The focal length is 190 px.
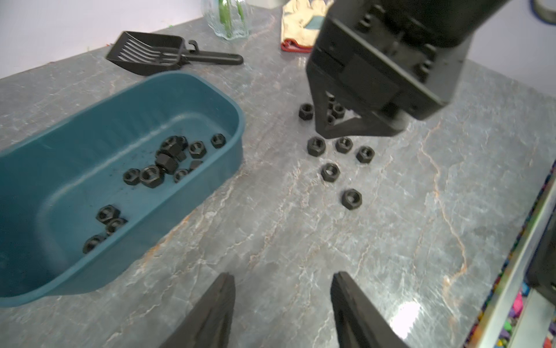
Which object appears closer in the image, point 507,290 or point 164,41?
point 507,290

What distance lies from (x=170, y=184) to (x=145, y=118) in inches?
3.95

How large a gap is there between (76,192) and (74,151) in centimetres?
4.8

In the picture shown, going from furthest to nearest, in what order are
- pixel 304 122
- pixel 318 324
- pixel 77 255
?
pixel 304 122 > pixel 77 255 > pixel 318 324

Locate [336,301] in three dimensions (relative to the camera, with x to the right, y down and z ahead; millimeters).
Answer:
(24, 52, 83)

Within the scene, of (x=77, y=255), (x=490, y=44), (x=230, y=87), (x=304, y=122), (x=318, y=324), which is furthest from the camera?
(x=490, y=44)

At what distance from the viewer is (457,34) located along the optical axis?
84mm

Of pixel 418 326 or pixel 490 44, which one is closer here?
pixel 418 326

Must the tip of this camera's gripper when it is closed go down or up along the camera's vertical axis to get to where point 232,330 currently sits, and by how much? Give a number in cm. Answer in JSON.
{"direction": "down", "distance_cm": 8.4}

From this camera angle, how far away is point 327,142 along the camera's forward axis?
11.41 inches

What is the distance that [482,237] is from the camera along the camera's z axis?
22.3 cm

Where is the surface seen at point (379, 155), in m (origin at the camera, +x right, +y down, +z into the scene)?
(0.143, -0.022, 0.281)

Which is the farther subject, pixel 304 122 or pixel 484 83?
pixel 484 83

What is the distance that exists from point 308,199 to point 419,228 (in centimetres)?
13.1

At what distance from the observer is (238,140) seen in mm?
209

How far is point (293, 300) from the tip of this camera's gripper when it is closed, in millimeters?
115

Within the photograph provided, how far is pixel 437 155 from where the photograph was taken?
0.929ft

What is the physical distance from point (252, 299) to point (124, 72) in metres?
0.44

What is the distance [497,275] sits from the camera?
0.20m

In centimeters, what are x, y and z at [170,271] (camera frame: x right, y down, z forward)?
(-11.2, 9.6, 20.0)

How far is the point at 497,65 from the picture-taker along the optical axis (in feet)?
1.29

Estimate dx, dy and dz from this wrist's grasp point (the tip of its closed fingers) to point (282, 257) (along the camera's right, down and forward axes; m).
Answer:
(0.002, 0.036, 0.112)

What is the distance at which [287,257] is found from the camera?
20.8cm

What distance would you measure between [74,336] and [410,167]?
0.40 metres

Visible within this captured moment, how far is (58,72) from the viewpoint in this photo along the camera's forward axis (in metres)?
0.37

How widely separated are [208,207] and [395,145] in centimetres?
27.5

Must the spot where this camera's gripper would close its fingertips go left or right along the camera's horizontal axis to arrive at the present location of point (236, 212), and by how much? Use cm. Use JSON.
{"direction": "left", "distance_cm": 5.2}
